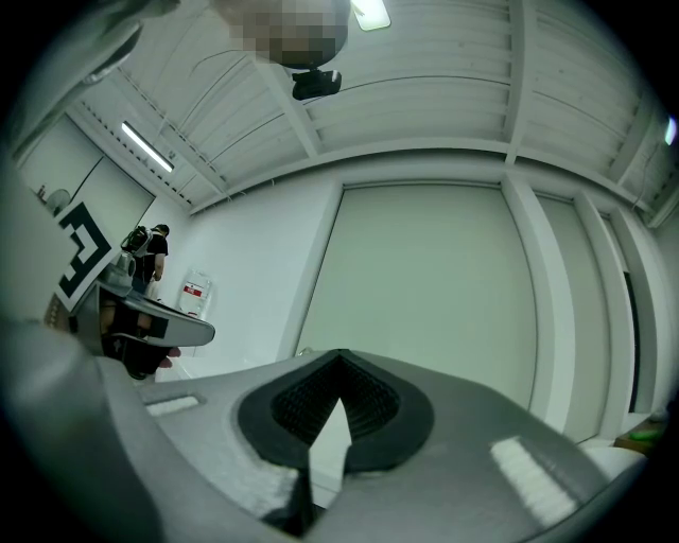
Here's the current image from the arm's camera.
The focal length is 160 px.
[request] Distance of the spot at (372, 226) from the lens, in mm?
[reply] It's 1250 millimetres away.
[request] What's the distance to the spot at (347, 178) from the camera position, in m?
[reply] About 1.493 metres from the camera.
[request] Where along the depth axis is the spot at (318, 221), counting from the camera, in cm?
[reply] Roughly 127.1 centimetres.
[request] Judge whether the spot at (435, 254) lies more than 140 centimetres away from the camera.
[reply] Nope.
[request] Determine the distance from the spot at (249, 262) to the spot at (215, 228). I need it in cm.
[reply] ~137.5 centimetres
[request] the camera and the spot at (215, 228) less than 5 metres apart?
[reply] Yep.
